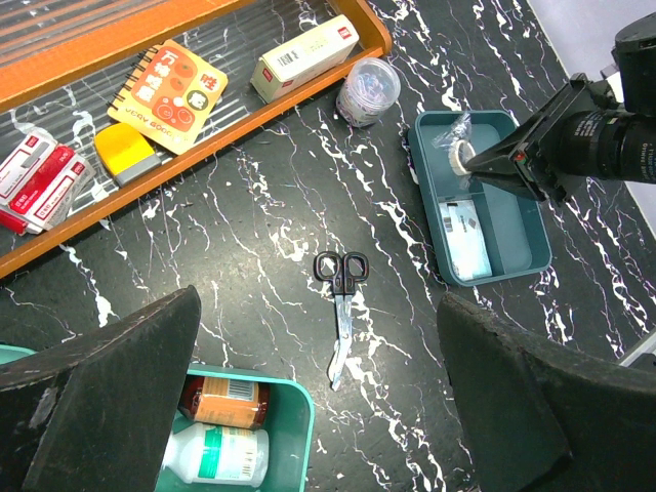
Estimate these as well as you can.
Which one is more distant from the lens: the notebook or the brown bottle at pixel 222,402?
A: the notebook
B: the brown bottle
A
How wide is the white box from the gripper's point of view?
A: 29.6 cm
B: 4.5 cm
C: 15.7 cm
D: 8.4 cm
B
Which sits in front relative to the camera, the white box or the white bottle at pixel 213,454?
A: the white box
B: the white bottle
B
